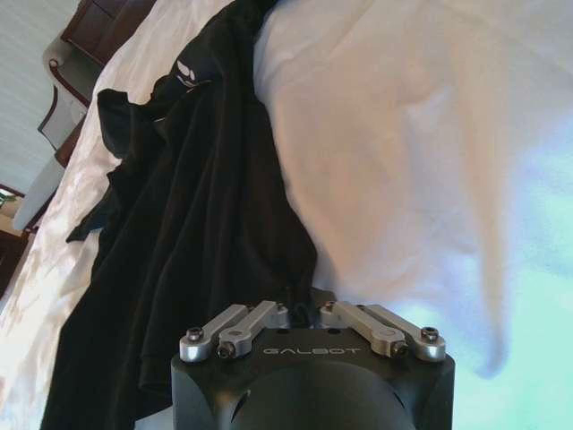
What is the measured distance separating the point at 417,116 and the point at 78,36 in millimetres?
3366

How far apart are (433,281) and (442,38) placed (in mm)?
166

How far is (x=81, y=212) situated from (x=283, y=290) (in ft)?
1.858

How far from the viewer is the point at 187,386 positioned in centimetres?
10.8

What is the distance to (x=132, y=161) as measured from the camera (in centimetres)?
50.1

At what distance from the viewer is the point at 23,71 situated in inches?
128.10

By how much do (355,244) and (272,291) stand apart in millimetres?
62

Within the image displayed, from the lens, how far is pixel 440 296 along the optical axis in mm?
178

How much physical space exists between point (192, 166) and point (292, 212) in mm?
175

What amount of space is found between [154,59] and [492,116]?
86.5 cm

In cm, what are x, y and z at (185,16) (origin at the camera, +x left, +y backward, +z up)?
(23.8, -83.8, 48.2)

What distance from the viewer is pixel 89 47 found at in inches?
111.45

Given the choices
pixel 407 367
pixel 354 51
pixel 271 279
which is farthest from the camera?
pixel 354 51

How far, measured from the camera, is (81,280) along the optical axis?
474 millimetres

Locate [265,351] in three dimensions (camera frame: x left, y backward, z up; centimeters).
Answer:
(0.7, -12.2, -4.7)

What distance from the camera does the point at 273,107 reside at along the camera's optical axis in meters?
0.347

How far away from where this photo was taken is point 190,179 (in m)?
0.377

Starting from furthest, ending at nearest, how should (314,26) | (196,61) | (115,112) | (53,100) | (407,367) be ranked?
(53,100)
(115,112)
(196,61)
(314,26)
(407,367)

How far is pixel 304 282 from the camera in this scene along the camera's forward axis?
8.80 inches

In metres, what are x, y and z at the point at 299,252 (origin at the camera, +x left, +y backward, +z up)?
(-0.010, -0.239, -0.025)

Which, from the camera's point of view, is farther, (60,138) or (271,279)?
(60,138)

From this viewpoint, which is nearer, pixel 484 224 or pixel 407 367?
pixel 407 367

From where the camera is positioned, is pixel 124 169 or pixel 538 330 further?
pixel 124 169
